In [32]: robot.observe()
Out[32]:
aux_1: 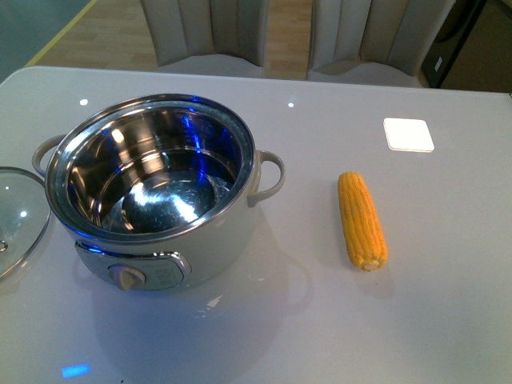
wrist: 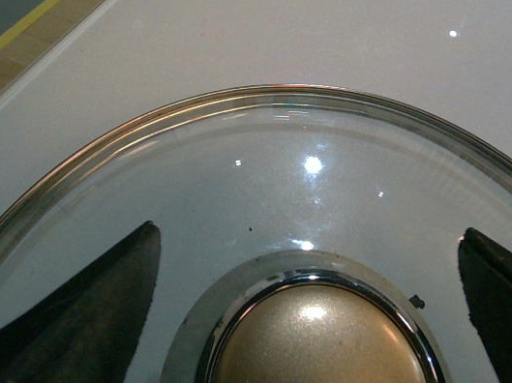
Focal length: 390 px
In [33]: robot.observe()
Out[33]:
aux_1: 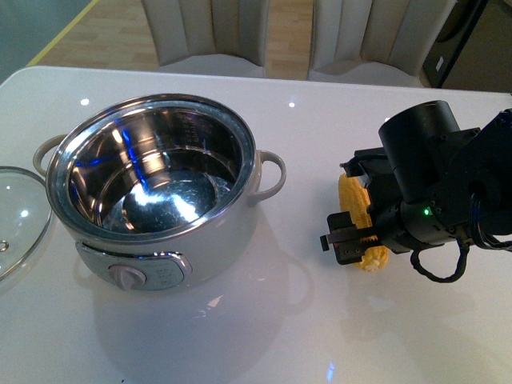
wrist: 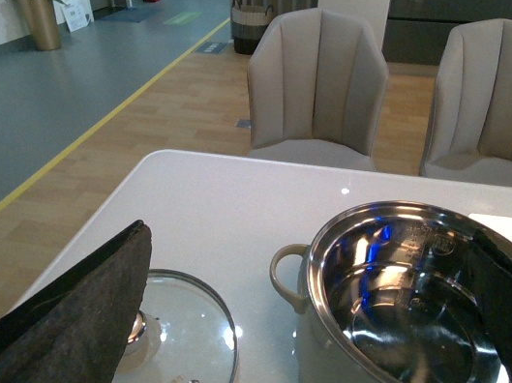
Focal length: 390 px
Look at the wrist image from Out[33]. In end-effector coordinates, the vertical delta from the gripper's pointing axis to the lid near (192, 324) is 36 centimeters down.
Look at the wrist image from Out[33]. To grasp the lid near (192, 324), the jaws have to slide left.
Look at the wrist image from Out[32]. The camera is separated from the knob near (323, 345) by 8 centimeters.
